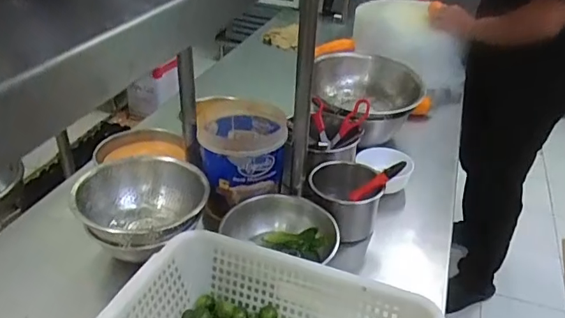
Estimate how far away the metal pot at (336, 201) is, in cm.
83.4
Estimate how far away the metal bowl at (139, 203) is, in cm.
77.4
